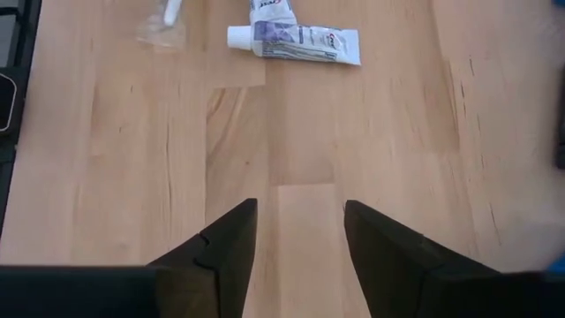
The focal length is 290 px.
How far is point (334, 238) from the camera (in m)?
0.19
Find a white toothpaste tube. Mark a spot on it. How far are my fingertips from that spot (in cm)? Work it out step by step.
Where the fingertips would meet: pixel (307, 209), depth ~ 10.9 cm
White toothpaste tube: pixel (277, 40), depth ~ 20.8 cm
Ahead = object depth - fingertip depth = 20.8 - 10.9 = 9.9 cm
Right of the fingertips ~ -1.2 cm
Down from the fingertips ~ -10.6 cm
Straight-line distance = sqrt(ahead**2 + right**2 + down**2) = sqrt(9.9**2 + (-1.2)**2 + (-10.6)**2) = 14.6 cm
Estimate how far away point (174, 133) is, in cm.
21.5
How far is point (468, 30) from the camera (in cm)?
22.5
